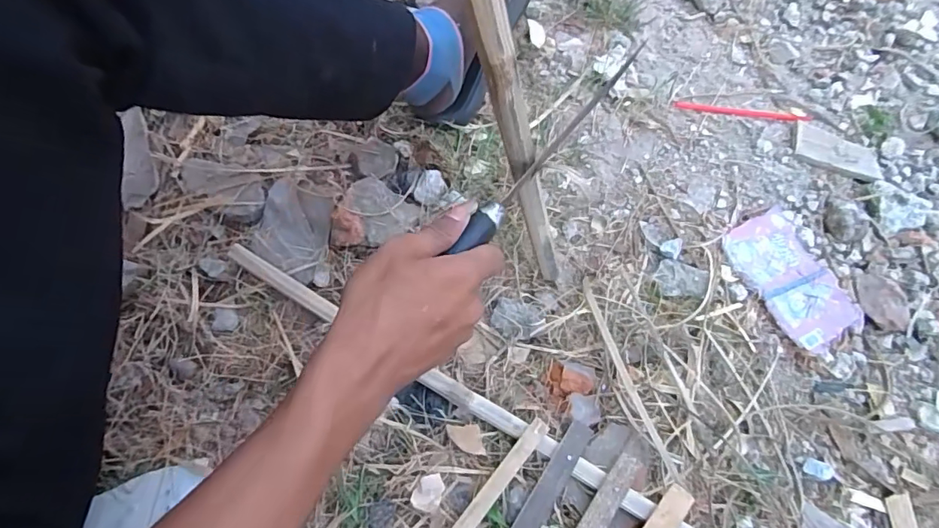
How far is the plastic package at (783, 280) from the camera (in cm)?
57.6
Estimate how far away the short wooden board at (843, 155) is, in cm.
65.6
